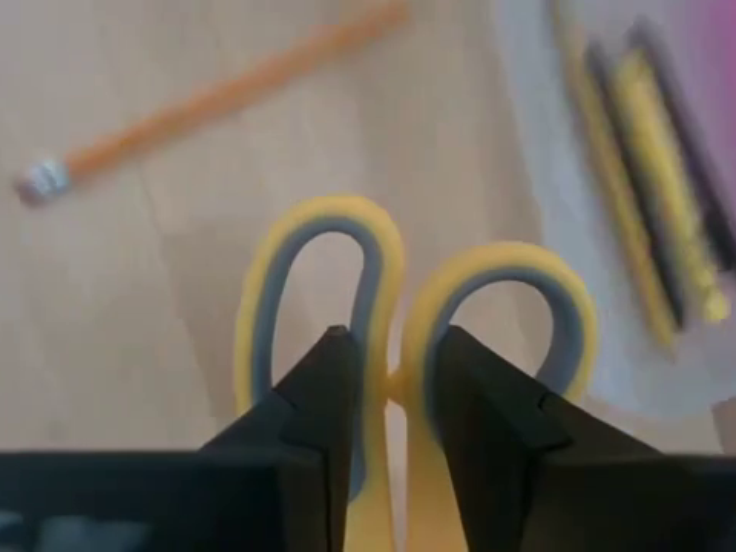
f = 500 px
est. length of the yellow pen at (650, 132):
0.141 meters
